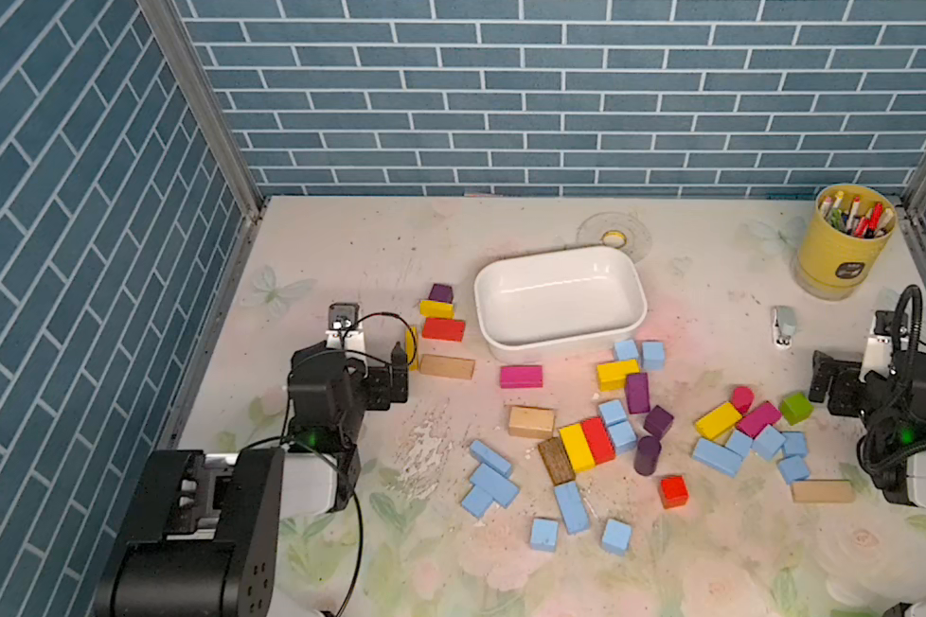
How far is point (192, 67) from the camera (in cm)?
103.5
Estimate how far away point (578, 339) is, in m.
0.98
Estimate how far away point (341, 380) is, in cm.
74.4
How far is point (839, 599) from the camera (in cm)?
82.4
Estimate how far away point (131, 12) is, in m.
0.94
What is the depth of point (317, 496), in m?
0.65
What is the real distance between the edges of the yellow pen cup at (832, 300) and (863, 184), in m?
0.18
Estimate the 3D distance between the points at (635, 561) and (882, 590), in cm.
29.5
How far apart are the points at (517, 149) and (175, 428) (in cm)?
67.5
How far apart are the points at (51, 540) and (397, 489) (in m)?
0.38
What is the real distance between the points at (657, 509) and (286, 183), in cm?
84.2
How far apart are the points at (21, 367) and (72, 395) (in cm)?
8.6
